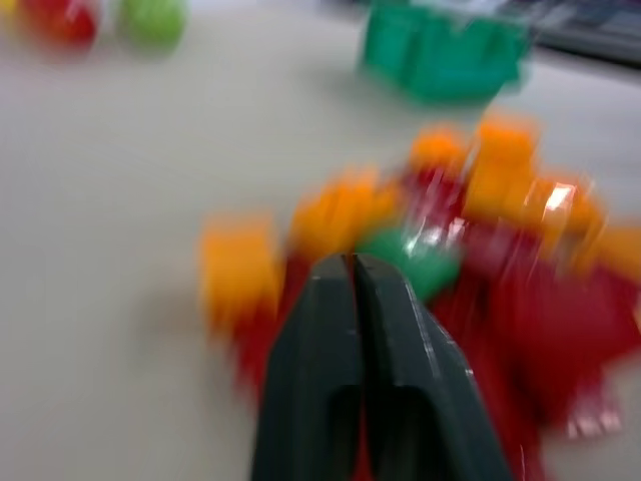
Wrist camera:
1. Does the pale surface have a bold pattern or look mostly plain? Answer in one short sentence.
The pale surface looks mostly plain, with no bold pattern.
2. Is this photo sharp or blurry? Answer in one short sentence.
The photo is quite blurry, with soft edges on most of the objects.
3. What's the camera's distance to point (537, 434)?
approx. 13.3 centimeters
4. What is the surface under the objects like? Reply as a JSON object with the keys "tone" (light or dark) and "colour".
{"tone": "light", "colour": "greyish beige"}
